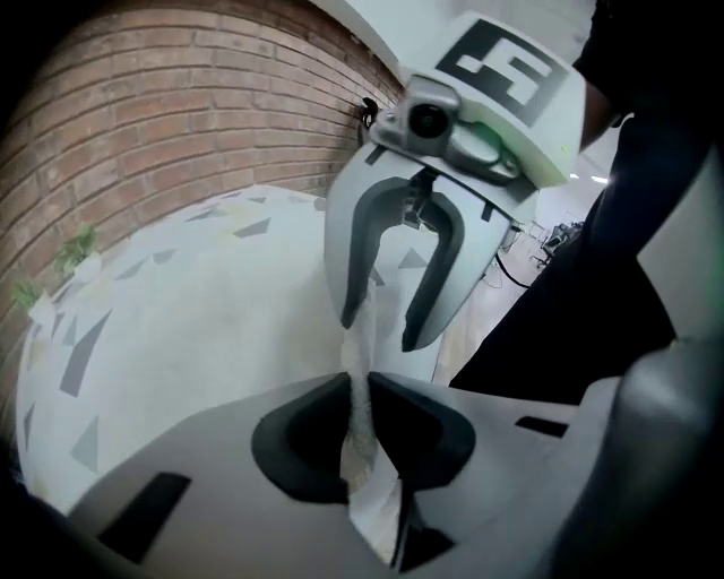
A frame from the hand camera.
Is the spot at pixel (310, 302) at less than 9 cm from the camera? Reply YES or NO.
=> NO
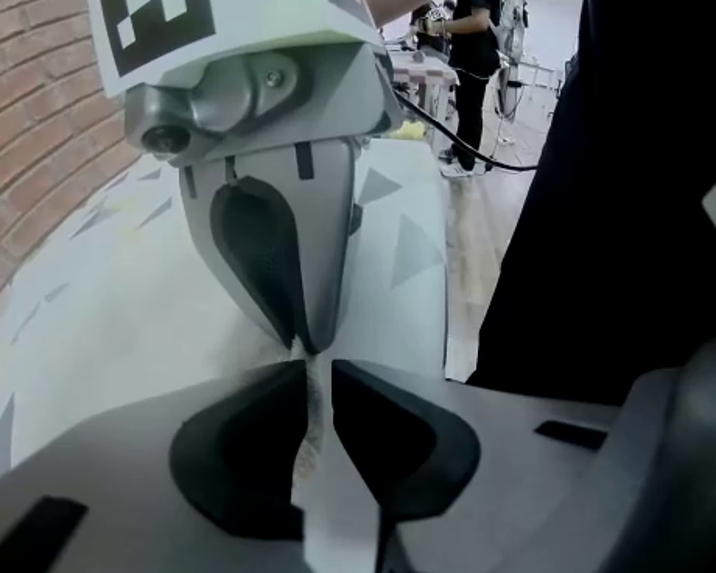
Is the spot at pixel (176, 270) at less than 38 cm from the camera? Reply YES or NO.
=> YES
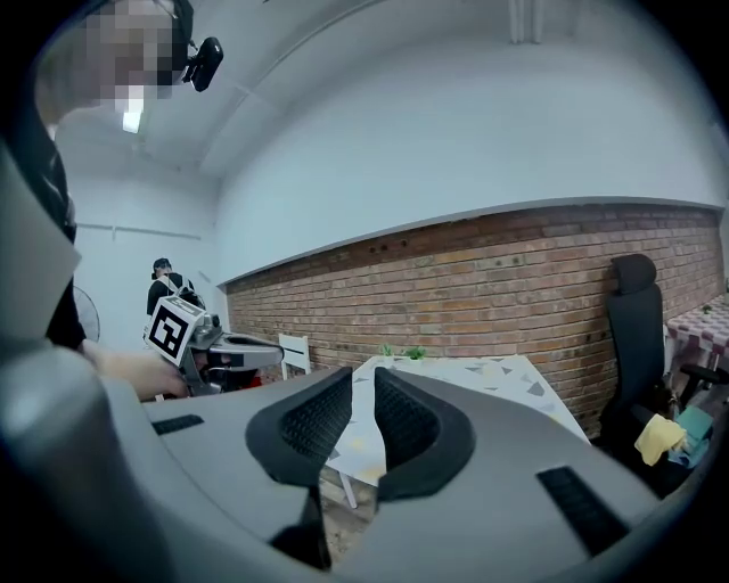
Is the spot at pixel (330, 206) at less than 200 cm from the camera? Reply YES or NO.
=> YES
